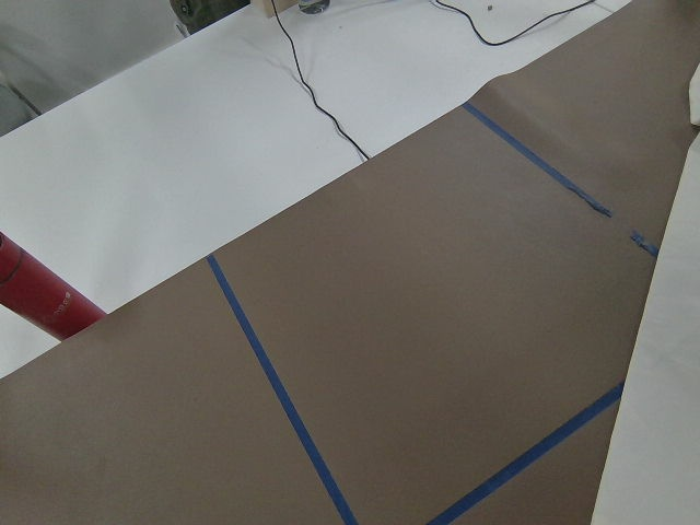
| estimated 3D distance, the point at column 478, row 111 to the point at column 454, row 101 | 188 millimetres. |
| camera-to-point at column 478, row 111 distance | 686 millimetres. |
| estimated depth of the point at column 292, row 26 | 1076 millimetres. |
| depth to the point at column 531, row 290 | 533 millimetres. |
| depth order the point at column 261, row 465 vs the point at column 454, row 101 - farther | The point at column 454, row 101. |
| the point at column 330, row 97 depth estimate | 929 millimetres. |
| depth reading for the point at column 558, row 359 | 489 millimetres. |
